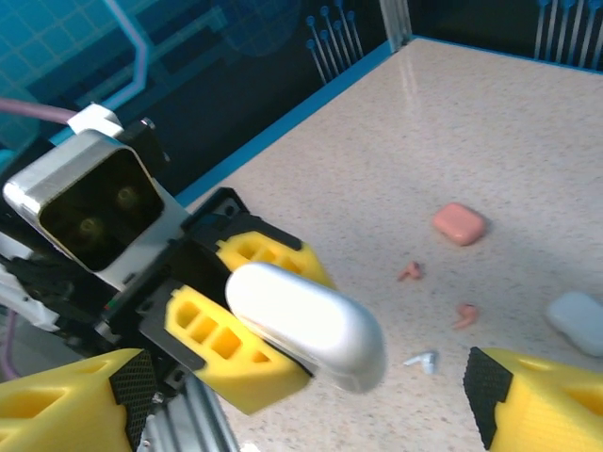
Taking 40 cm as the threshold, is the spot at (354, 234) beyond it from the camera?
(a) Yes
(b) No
a
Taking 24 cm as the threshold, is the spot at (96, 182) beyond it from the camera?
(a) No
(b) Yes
a
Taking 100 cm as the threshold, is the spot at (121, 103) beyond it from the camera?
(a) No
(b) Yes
a
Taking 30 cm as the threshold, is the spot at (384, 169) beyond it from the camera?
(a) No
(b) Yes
b
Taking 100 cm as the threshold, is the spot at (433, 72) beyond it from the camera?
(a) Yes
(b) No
b
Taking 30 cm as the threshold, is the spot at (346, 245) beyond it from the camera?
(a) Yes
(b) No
a
